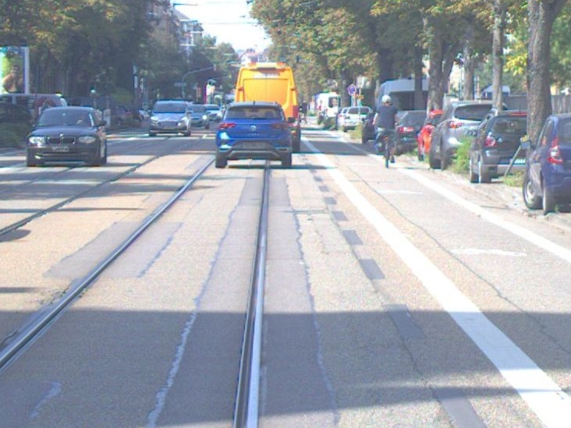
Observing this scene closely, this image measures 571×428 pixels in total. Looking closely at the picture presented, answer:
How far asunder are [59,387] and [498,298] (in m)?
7.97

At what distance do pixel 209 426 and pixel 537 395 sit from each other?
2.22 metres

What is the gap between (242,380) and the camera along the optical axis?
579 inches

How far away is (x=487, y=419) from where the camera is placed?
12954 millimetres

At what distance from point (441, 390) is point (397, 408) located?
809 millimetres

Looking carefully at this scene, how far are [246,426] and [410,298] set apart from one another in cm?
860

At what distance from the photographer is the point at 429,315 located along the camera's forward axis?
19.5 m

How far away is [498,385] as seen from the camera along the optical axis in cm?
1458

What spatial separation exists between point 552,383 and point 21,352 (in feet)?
11.9

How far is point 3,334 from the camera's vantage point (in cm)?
1762

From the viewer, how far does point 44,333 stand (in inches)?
706

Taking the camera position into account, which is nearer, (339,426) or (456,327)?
(339,426)

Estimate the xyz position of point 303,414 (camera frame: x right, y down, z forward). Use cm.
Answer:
(9, 98, 1318)

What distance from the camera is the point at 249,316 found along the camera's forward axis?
19217 mm

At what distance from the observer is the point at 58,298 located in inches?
824

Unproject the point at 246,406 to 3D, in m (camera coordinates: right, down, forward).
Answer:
(-0.19, 0.96, 13.54)

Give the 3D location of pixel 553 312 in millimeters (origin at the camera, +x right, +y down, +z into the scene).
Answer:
(2027, 739, 20229)

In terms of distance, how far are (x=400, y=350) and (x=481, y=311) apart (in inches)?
132

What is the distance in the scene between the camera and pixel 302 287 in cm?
2240
